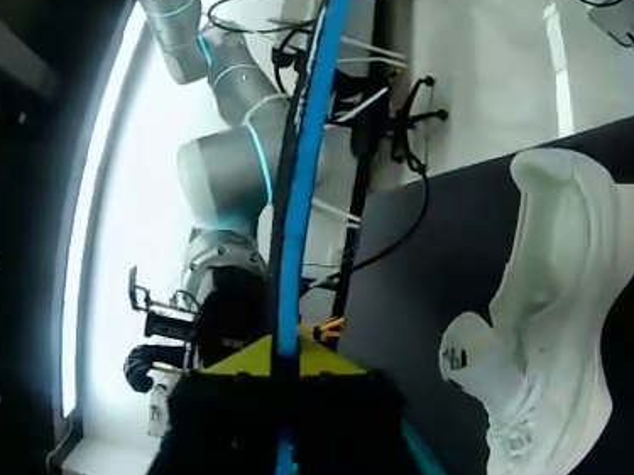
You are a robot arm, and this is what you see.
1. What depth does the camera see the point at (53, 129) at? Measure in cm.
about 250.3 cm
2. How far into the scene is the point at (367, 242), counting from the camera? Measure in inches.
about 34.3 in
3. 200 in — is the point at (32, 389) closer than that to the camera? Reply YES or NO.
YES
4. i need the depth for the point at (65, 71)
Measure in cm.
about 248.5 cm
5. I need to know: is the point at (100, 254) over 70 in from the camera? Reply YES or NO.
YES
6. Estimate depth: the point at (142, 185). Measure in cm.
about 298.9 cm
